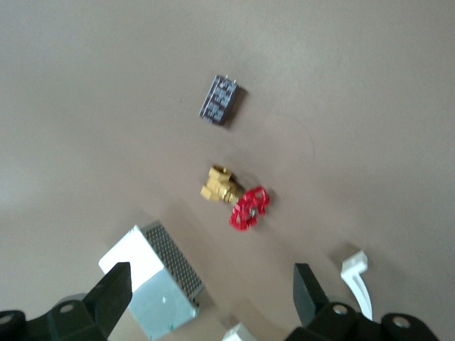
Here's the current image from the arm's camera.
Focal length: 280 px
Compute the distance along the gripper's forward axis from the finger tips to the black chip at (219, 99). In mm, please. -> 127 millimetres
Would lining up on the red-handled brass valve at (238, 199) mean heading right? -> Yes
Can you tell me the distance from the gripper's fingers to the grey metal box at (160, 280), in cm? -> 19.8 centimetres
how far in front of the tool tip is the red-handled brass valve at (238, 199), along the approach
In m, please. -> 0.123 metres
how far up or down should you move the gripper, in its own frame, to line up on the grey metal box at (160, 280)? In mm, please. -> 83 millimetres down
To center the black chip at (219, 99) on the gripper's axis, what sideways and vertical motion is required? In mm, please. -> 1 millimetre left / 127 millimetres up
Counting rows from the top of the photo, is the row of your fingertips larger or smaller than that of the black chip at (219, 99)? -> Larger
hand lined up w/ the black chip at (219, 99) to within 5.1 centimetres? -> No
